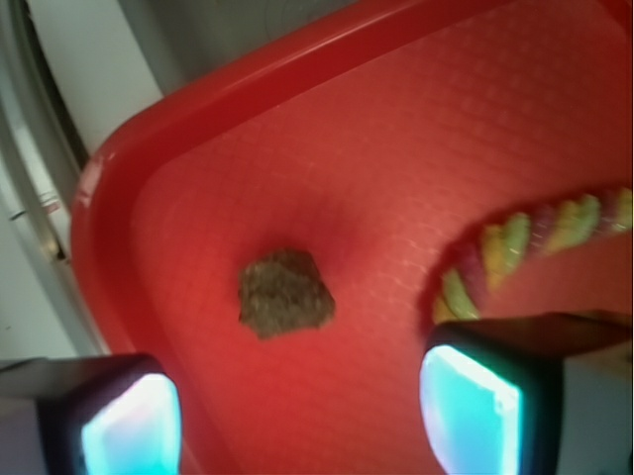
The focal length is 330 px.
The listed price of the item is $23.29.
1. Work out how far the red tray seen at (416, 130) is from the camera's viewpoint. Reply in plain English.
The red tray seen at (416, 130) appears at a camera distance of 12.9 cm.
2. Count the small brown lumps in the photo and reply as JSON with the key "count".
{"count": 1}
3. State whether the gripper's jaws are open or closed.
The gripper's jaws are open.
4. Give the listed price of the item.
$23.29
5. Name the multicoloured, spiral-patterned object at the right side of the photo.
a twisted rope-like object
